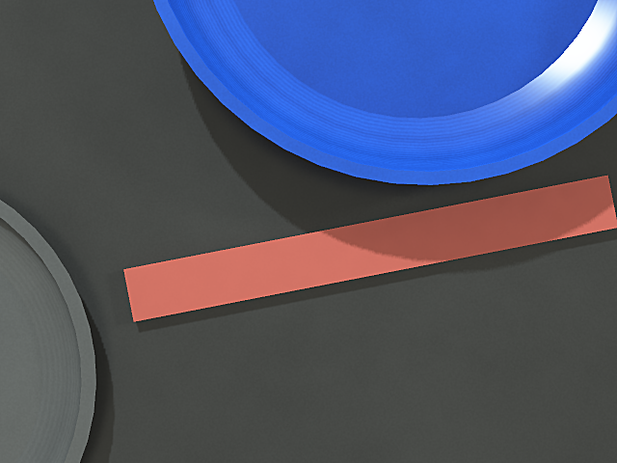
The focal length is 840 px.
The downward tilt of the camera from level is 89 degrees.
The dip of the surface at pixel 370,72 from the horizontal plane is 0 degrees.
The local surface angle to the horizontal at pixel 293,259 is 0 degrees.
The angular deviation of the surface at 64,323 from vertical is 65 degrees.
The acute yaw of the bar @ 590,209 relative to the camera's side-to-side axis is 11 degrees.
